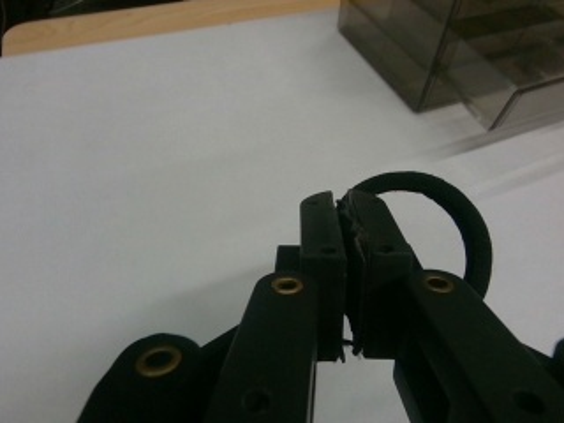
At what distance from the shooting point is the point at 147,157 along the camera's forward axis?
26.5 cm

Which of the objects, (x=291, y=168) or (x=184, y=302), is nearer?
(x=184, y=302)

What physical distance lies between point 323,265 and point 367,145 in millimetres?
209

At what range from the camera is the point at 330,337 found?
0.08m

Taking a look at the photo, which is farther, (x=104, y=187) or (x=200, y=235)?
(x=104, y=187)

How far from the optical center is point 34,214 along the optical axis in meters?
0.24

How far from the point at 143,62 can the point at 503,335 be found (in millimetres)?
342

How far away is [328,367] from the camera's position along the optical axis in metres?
0.18

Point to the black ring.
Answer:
[430, 212]

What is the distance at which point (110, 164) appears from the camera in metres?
0.26

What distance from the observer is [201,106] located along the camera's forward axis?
0.969 ft

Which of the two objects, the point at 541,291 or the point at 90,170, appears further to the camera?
the point at 90,170

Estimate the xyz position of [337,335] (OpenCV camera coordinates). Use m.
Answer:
(0.012, 0.026, 0.080)

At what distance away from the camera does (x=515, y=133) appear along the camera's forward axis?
282 mm

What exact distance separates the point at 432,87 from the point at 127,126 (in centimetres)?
22.2

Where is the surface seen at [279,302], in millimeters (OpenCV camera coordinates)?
(0, 16, 68)

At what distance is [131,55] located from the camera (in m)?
0.33

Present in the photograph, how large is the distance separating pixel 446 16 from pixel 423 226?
13.1 cm
